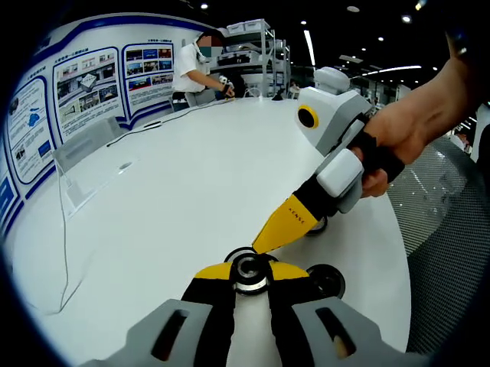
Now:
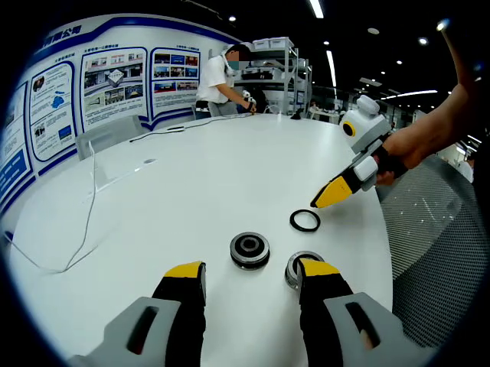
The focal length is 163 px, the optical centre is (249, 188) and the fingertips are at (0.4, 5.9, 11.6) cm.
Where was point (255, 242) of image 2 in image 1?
[254, 264]
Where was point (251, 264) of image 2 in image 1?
[254, 292]
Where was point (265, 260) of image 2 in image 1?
[268, 283]
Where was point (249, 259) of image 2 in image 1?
[251, 287]
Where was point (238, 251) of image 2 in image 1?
[236, 277]
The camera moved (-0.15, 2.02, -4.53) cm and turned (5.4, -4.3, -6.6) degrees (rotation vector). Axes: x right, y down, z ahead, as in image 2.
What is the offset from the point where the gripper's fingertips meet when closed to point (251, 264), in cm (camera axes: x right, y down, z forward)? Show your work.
In image 1: (254, 292)
Lens distortion: too large to triangulate
Depth by eye ≈ 15.4 cm
Right of the camera ≈ 0.2 cm
Down from the camera ≈ 7.8 cm
From the fingertips = (right, down, depth) − fingertips = (0.2, 7.8, 15.4) − (0.4, 5.9, 11.6) = (-0.2, 1.9, 3.8) cm
Would closing now pinch that exact spot? no
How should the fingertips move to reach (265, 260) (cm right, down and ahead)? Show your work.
In image 1: (268, 283)
Lens distortion: too large to triangulate
Depth by eye ≈ 16.0 cm
Right of the camera ≈ 1.7 cm
Down from the camera ≈ 7.7 cm
From the fingertips = (right, down, depth) − fingertips = (1.7, 7.7, 16.0) − (0.4, 5.9, 11.6) = (1.3, 1.8, 4.4) cm
Would closing now pinch that exact spot? no
